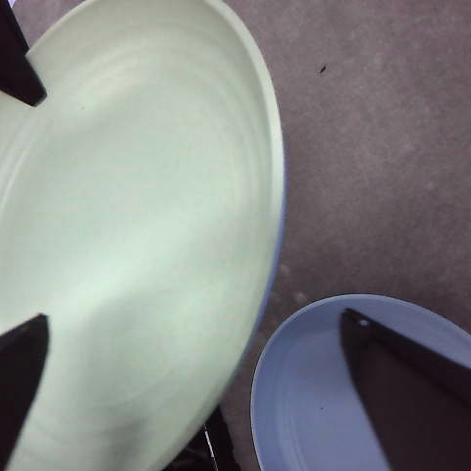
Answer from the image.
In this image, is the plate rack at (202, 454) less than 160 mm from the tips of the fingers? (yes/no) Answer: no
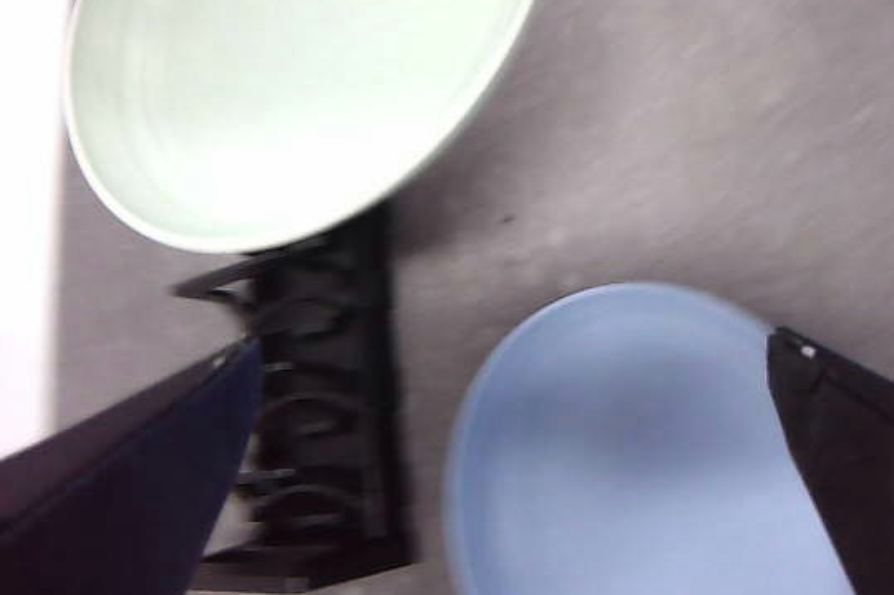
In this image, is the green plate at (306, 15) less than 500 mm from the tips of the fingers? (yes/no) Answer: yes
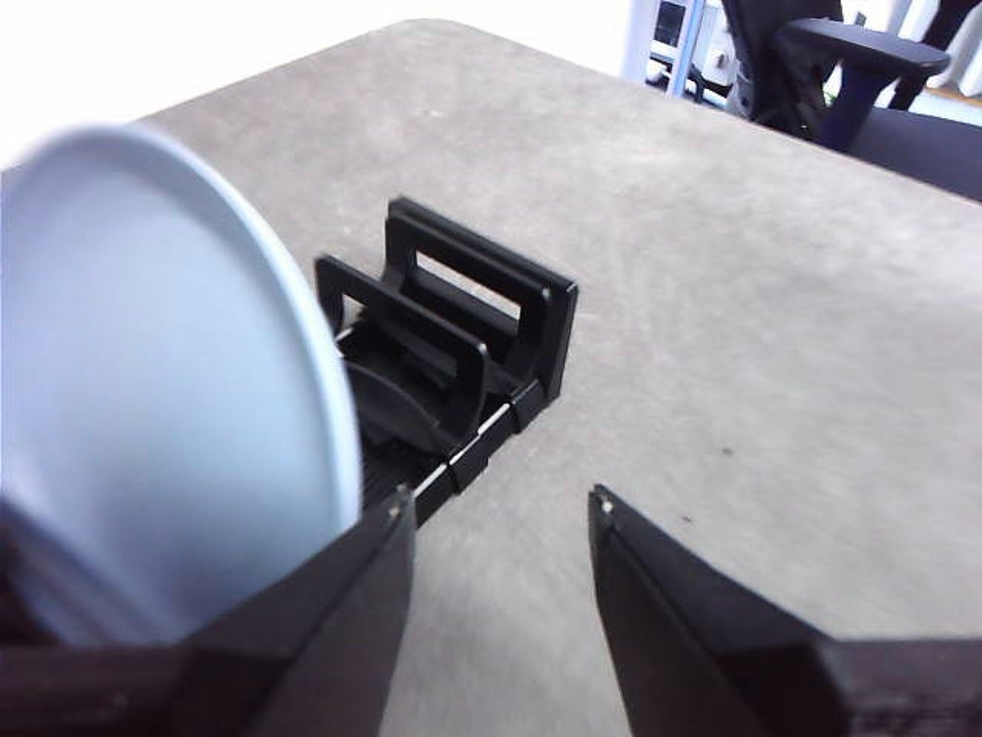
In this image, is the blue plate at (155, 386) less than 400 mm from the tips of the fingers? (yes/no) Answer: yes
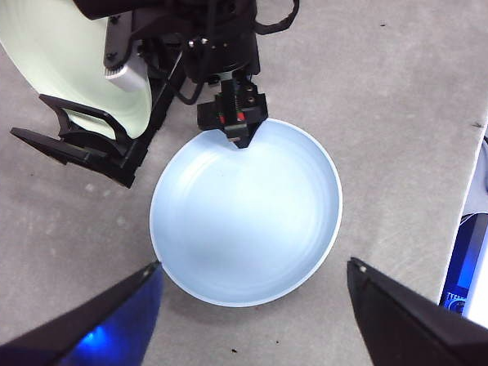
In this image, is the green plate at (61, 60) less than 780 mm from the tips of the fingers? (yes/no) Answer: yes
